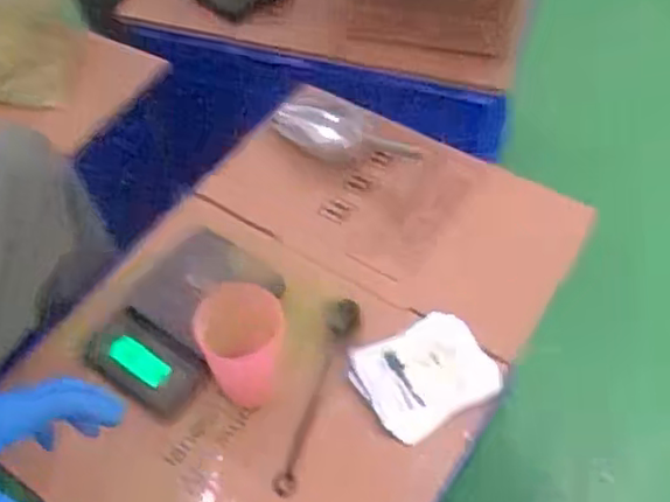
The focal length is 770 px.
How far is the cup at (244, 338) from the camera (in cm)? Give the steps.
Edge pixels: (238, 282), (238, 407)
True size parallel to the image plane ≈ 12.2 cm
Size in pixels = 407 − 282 = 125 px
Depth = focal length × true size / size in pixels = 770 × 12.2 / 125 = 75.2 cm
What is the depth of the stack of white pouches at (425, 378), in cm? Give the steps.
Edge pixels: (367, 405), (476, 339)
True size parallel to the image plane ≈ 12.9 cm
Size in pixels = √((476 − 367)² + (405 − 339)²) = 127 px
Depth = focal length × true size / size in pixels = 770 × 12.9 / 127 = 78.2 cm
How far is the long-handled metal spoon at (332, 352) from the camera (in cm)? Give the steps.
Edge pixels: (350, 298), (287, 498)
True size parallel to the image plane ≈ 20.6 cm
Size in pixels = √((350 − 287)² + (498 − 298)²) = 210 px
Depth = focal length × true size / size in pixels = 770 × 20.6 / 210 = 75.5 cm
